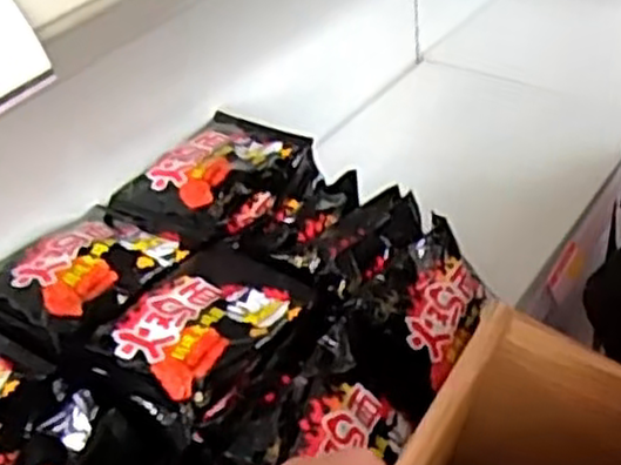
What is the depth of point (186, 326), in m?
0.637
